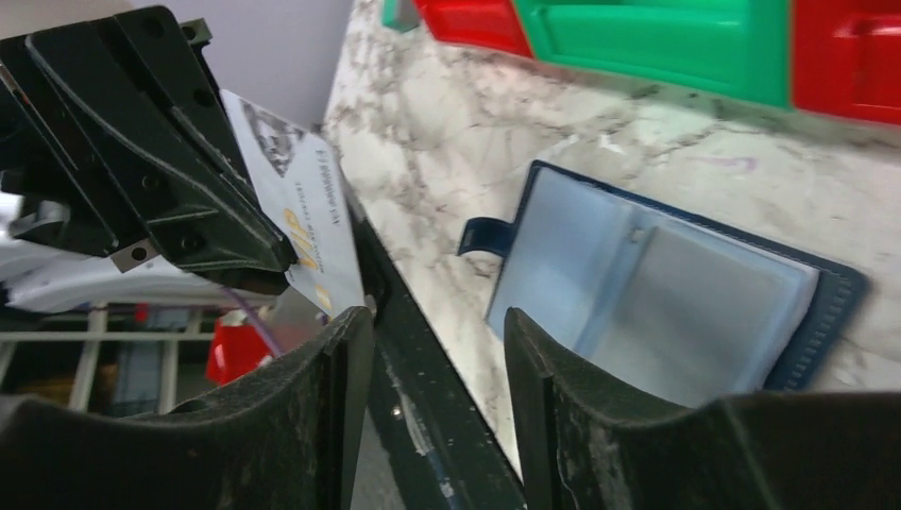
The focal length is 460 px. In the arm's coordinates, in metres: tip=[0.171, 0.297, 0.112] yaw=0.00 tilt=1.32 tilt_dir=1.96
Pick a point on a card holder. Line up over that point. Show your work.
Card holder: at (696, 307)
Where the gripper would land: (619, 327)
Gap right in the picture ≈ 0.035 m
Gap up in the picture ≈ 0.004 m
Picture right, in the arm's axes = (cos(yaw), sin(yaw)) = (cos(0.00), sin(0.00)) = (1.000, 0.000)
Picture up, in the arm's axes = (-sin(yaw), cos(yaw)) = (0.000, 1.000)
Move = gap right × picture right + gap up × picture up = 0.035 × (1.000, 0.000) + 0.004 × (0.000, 1.000) = (0.035, 0.004) m
Target = tip + move = (0.171, 0.297) + (0.035, 0.004) = (0.206, 0.301) m
Distance to move = √(0.035² + 0.004²) = 0.035 m
Lined up already (within 0.02 m)? 0.035 ≥ 0.02, so no
